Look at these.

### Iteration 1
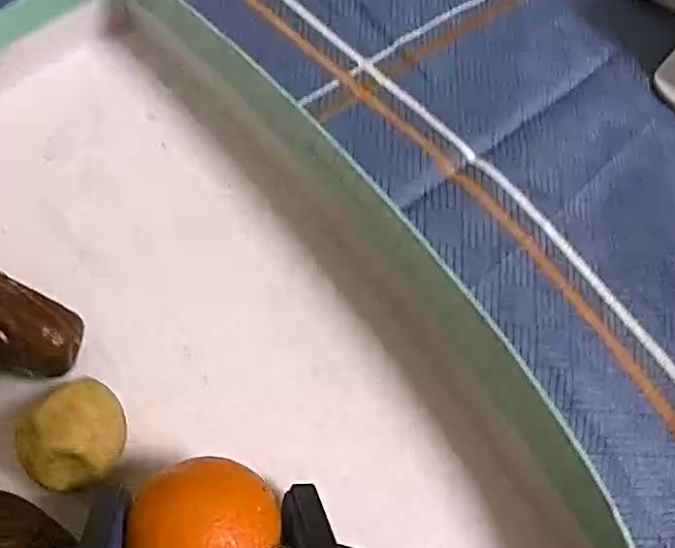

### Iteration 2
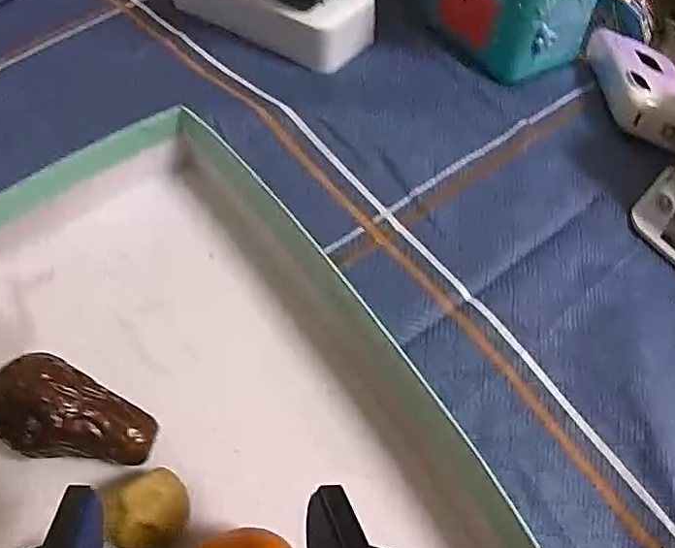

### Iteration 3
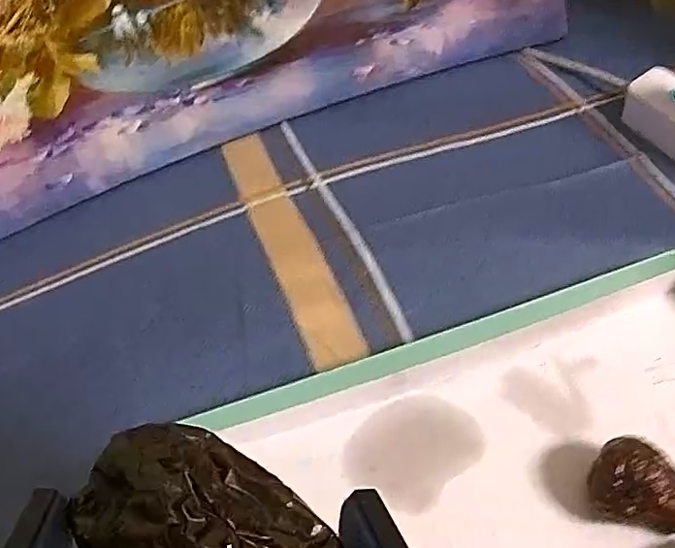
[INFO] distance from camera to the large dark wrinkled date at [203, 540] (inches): 3.8
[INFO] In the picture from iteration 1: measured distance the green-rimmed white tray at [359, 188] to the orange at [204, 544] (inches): 3.3
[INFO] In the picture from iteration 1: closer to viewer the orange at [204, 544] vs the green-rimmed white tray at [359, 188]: orange
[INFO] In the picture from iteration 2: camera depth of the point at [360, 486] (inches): 7.0
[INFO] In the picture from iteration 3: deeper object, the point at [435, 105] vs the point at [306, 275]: point at [435, 105]
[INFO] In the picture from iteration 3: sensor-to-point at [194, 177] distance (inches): 14.9
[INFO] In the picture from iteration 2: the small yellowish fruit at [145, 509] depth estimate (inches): 5.8
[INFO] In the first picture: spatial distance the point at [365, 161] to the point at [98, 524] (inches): 4.8
